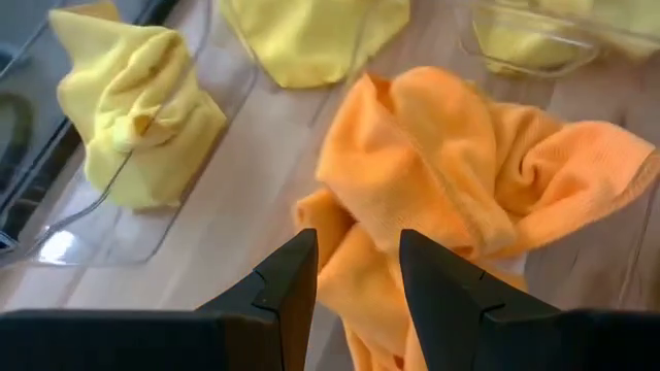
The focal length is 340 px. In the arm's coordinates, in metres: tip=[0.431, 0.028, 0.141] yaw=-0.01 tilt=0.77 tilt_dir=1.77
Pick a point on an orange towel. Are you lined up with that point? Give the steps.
Orange towel: pixel (455, 165)
Where the gripper would land, going straight down: (381, 281)
Gap right in the picture ~ 0.043 m
Gap up in the picture ~ 0.052 m
Picture right, in the arm's axes = (cos(yaw), sin(yaw)) = (cos(-0.01), sin(-0.01)) = (1.000, -0.010)
Picture up, in the arm's axes = (-sin(yaw), cos(yaw)) = (0.010, 1.000)
Move = gap right * picture right + gap up * picture up = 0.043 * (1.000, -0.010) + 0.052 * (0.010, 1.000) = (0.044, 0.052) m
New position = tip + move = (0.431, 0.028) + (0.044, 0.052) = (0.475, 0.080) m
Distance to move = sqrt(0.044**2 + 0.052**2) = 0.068 m
Lined up (within 0.02 m)? 0.068 >= 0.02, so no
